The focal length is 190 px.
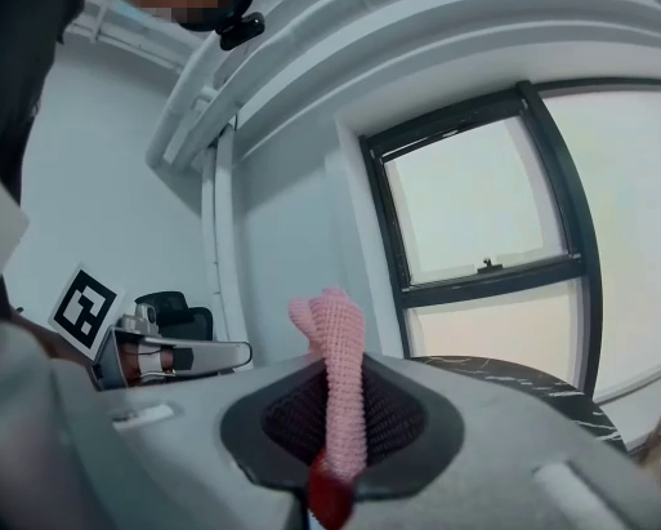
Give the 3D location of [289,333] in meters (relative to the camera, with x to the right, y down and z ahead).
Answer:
(-0.214, 0.351, 0.969)

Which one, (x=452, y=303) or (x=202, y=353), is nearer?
(x=202, y=353)

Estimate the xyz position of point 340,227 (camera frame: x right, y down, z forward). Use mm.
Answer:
(40, -148, 754)

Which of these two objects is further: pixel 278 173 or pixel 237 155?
pixel 237 155

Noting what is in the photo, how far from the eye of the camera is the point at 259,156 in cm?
105.6

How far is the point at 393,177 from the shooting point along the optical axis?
950mm

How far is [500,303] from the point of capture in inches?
27.36

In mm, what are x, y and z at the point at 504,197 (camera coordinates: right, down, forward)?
(805, -306, 663)

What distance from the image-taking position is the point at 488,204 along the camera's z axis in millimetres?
708

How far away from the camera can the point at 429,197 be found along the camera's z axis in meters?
0.860

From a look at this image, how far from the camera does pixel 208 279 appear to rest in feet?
3.146

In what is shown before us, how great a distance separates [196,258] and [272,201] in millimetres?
681

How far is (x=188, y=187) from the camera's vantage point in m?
1.179

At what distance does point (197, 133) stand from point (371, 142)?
3.299ft

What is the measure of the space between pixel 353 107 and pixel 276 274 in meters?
0.892

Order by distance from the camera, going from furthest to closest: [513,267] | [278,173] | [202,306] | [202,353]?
[202,306] → [278,173] → [513,267] → [202,353]

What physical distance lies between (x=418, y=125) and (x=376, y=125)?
0.713 feet

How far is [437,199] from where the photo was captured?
839mm

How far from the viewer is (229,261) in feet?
2.982

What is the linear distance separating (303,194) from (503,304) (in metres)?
1.075

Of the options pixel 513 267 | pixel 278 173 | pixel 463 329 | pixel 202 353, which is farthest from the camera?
pixel 278 173

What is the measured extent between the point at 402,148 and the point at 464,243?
572 mm
